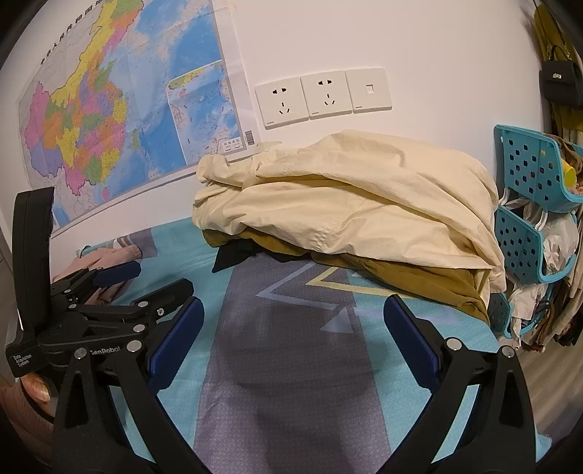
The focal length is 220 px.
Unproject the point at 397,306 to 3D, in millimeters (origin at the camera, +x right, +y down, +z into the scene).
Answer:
(51, 33, 97)

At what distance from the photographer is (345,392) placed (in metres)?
0.146

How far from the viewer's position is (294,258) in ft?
1.007

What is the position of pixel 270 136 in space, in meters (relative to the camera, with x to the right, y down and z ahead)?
(-0.045, -0.206, 0.423)

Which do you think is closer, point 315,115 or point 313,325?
point 313,325

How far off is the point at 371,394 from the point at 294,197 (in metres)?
0.231

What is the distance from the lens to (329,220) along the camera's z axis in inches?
10.01

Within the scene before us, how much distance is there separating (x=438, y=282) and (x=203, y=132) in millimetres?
470

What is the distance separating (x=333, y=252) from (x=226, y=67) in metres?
0.393

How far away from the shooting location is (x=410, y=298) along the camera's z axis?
20.5 cm

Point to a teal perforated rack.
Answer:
(535, 180)

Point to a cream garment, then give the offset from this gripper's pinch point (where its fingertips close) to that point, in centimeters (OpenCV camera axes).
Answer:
[357, 204], offset (7.4, -7.5, 12.0)

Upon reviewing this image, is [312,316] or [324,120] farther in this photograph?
[324,120]

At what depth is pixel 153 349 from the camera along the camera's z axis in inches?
2.63

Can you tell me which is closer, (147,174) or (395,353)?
(395,353)

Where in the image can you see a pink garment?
(106, 255)

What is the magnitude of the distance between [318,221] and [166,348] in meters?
0.212

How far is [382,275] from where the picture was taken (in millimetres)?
216

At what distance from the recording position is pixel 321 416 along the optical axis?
13.2 centimetres

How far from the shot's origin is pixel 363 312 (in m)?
0.208
